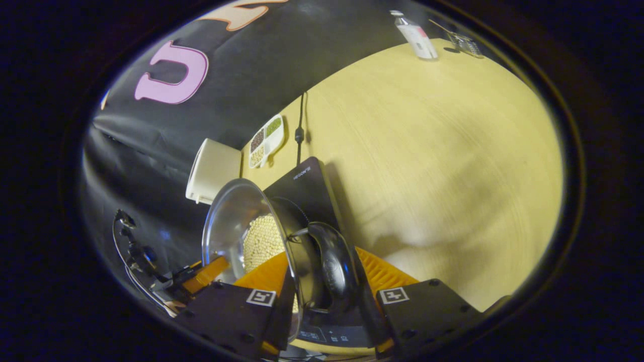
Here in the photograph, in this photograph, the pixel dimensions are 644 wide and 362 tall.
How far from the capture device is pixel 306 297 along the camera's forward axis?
0.09 m

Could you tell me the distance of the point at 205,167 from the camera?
38.4 centimetres

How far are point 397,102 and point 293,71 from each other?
30.7 cm

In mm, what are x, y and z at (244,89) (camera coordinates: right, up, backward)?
(-224, 312, -350)

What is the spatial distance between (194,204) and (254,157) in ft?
1.43

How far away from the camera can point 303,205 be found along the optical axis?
0.22 meters

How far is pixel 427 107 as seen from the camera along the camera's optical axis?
196mm

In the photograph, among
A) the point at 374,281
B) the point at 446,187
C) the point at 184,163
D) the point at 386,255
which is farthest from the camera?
the point at 184,163

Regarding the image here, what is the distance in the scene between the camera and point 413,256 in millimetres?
162

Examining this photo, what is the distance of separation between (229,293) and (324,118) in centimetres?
36.3

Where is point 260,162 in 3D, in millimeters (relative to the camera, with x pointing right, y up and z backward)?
(-165, 70, -410)

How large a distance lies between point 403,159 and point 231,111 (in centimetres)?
50.4

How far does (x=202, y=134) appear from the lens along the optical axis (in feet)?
1.44

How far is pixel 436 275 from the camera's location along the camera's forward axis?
0.13m

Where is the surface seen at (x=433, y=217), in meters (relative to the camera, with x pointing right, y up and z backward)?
(0.138, -0.046, -0.163)

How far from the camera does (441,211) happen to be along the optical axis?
158mm

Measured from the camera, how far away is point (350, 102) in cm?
29.9

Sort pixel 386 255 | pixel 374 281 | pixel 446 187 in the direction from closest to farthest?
pixel 374 281, pixel 446 187, pixel 386 255

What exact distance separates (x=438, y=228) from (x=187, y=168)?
85.3cm

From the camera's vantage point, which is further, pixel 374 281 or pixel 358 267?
pixel 358 267

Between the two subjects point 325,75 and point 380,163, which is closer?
point 380,163

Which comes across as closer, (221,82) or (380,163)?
(380,163)
